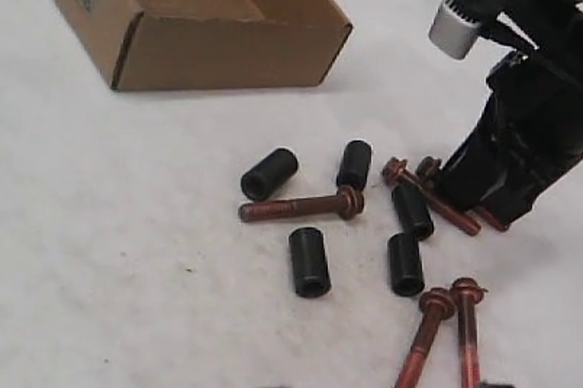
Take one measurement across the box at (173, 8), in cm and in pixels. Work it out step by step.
True span ≈ 16.4 cm
Edge pixels: (58, 8), (341, 8)
Span in pixels = 341 - 58 = 283 px
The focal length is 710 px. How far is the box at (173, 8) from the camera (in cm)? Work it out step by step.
Distance from the camera = focal length · true span / span in pixels = 710 · 16.4 / 283 = 41.1 cm
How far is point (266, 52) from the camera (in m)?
0.425
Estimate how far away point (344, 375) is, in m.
0.336
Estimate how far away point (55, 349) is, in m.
0.275
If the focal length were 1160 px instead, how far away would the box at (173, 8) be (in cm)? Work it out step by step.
Distance from the camera = focal length · true span / span in pixels = 1160 · 16.4 / 283 = 67.2 cm
